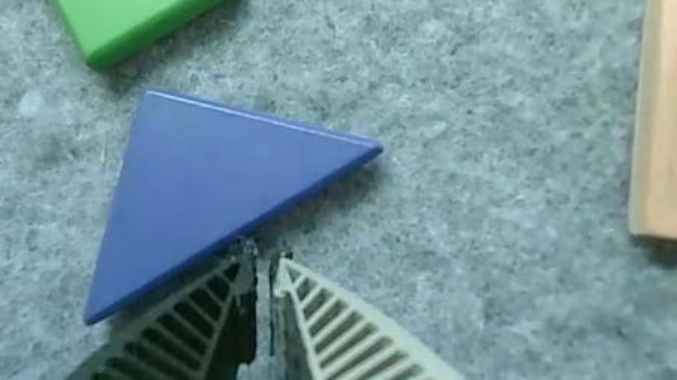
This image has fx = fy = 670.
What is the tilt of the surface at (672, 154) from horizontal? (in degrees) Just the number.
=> 1
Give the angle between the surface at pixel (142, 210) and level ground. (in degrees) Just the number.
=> 1
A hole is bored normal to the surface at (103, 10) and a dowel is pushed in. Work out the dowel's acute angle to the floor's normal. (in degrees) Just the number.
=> 1
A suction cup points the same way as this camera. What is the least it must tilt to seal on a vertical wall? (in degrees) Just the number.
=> 86
